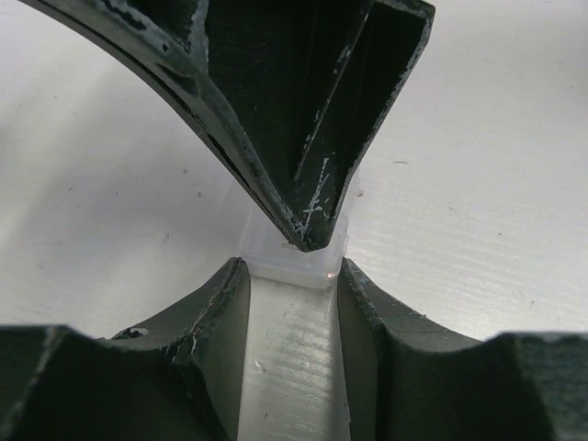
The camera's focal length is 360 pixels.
**For the spot at x=157, y=328 and the spot at x=275, y=251, whose distance to the camera is larger?
(A) the spot at x=157, y=328
(B) the spot at x=275, y=251**
B

**Depth of the spot at x=457, y=35 from the viewer?
(A) 47.7 centimetres
(B) 68.2 centimetres
(C) 33.3 centimetres
(D) 23.3 centimetres**
D

**quick check: the spot at x=405, y=16 or the spot at x=62, y=156 closer to cam?
(A) the spot at x=62, y=156
(B) the spot at x=405, y=16**
B

**Quick one: depth of the spot at x=405, y=308?
(A) 19.6 centimetres
(B) 9.3 centimetres**
B

**Estimate depth: the spot at x=336, y=48.
(A) 4.8 centimetres
(B) 8.6 centimetres**
B

